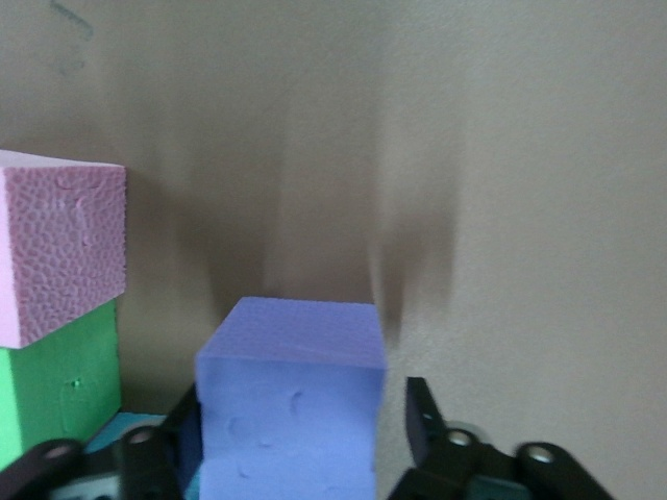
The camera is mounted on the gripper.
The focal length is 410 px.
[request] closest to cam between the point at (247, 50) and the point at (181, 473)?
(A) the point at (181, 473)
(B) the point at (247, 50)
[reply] (A) the point at (181, 473)
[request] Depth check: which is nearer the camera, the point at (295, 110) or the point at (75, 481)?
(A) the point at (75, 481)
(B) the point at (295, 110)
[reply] (A) the point at (75, 481)
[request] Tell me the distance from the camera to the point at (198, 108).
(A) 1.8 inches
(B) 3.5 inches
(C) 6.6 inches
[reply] (C) 6.6 inches
